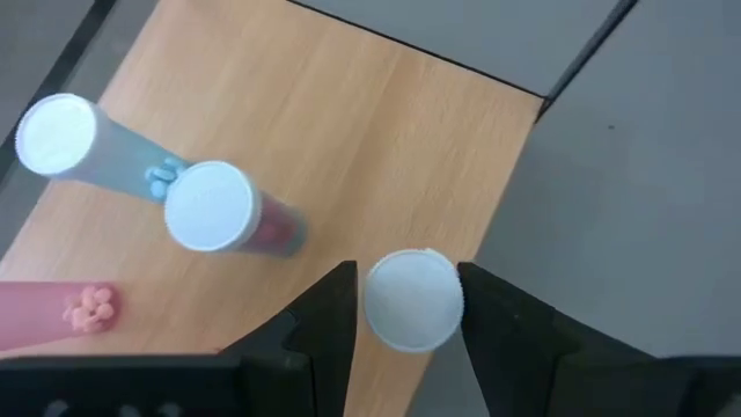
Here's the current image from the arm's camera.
how far is the round white cap @ (60, 122) in front of gripper along the direction its pointing Counting only the direction the gripper points, the round white cap @ (60, 122) is ahead of the jaw tips by 1.9 cm.
What's the vertical misalignment between the gripper heading and the round white cap @ (60, 122), seen in the wrist cam? In gripper coordinates, the vertical delta from the gripper's pointing axis to the round white cap @ (60, 122) is 4.2 cm up.
You're trying to reach the round white cap @ (60, 122). Move left or right? To grasp the round white cap @ (60, 122), the jaws have to slide left.
